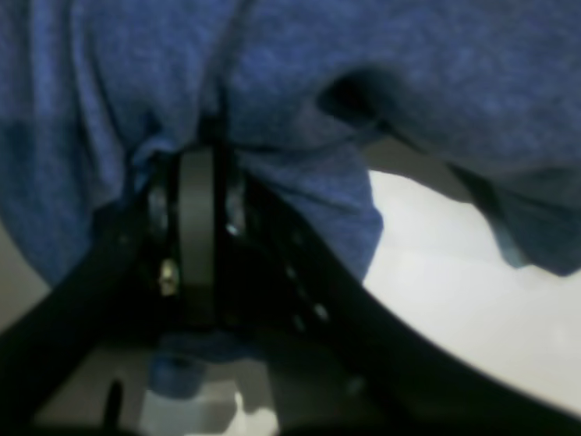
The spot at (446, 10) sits 0.10 m from the camera.
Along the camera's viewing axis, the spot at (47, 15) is 0.09 m out.
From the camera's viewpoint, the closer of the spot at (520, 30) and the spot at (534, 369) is the spot at (520, 30).
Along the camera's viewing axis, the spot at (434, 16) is 0.10 m out.
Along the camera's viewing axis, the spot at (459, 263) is 0.14 m out.
